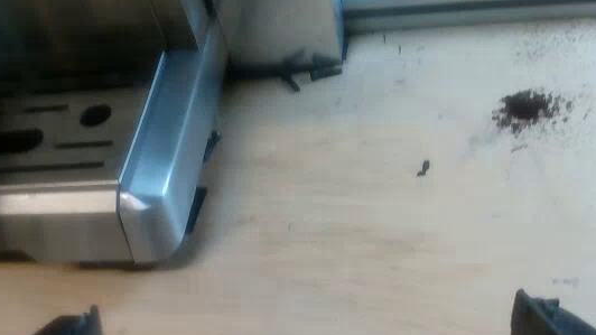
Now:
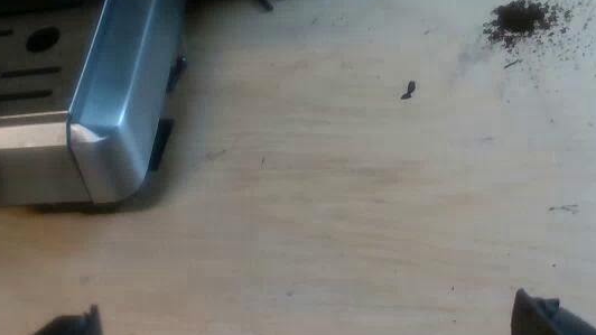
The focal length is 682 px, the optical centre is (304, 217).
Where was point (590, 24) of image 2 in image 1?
[590, 114]
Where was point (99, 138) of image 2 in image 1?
[145, 206]
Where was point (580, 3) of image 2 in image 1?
[581, 96]
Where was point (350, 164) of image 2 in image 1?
[369, 233]
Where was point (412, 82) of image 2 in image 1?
[427, 161]
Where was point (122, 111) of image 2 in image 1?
[166, 182]
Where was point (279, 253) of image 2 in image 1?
[303, 314]
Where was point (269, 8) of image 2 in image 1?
[296, 89]
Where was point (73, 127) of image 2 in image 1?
[122, 195]
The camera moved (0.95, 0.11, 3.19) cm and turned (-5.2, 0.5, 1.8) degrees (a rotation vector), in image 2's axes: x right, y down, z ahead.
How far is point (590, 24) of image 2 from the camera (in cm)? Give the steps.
Match in image 1: (590, 114)
Lens distortion: small
Without the rotation = (590, 114) rotated by (5.2, -0.5, -1.8) degrees = (584, 41)
Parallax in y = 41 - 24 = 17 px
Pixels from centre = 41 - 217 = -176 px
Depth = (focal length × move down - pixels from centre × move ahead) / parallax = (682 × 0.11 - (-176) × 3.19) / 17 = (75.02 - (-561.44)) / 17 = 636.46 / 17 = 37.4 cm
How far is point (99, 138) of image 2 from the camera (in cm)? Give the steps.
Match in image 1: (145, 206)
Lens distortion: small
Without the rotation = (145, 206) rotated by (5.2, -0.5, -1.8) degrees = (137, 149)
Parallax in x = 137 - 99 = 38 px
Pixels from centre = 137 - 304 = -167 px
Depth = (focal length × move right - pixels from centre × move ahead) / parallax = (682 × 0.95 - (-167) × 3.19) / 38 = (647.9 - (-532.73)) / 38 = 1180.63 / 38 = 31.1 cm
